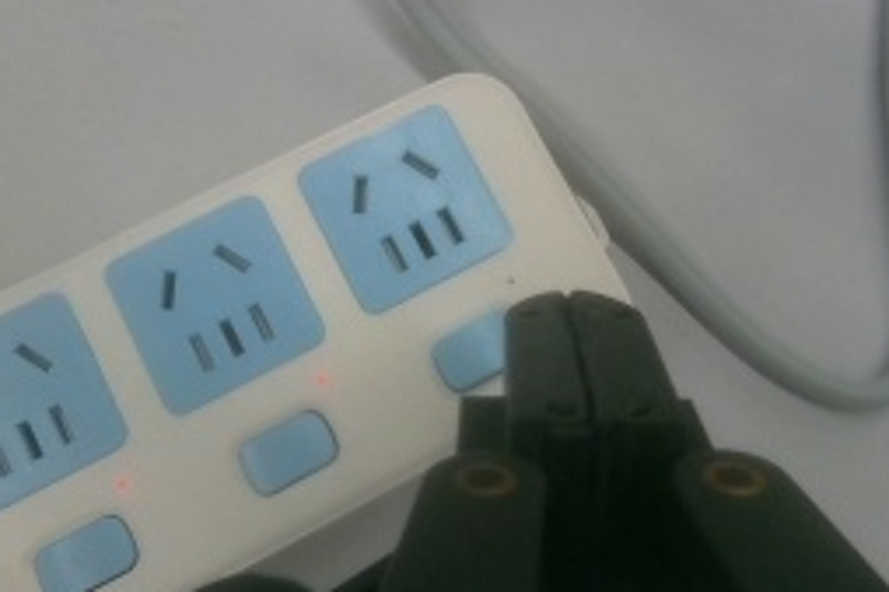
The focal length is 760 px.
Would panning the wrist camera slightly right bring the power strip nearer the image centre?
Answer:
no
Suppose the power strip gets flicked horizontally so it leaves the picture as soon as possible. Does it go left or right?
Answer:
left
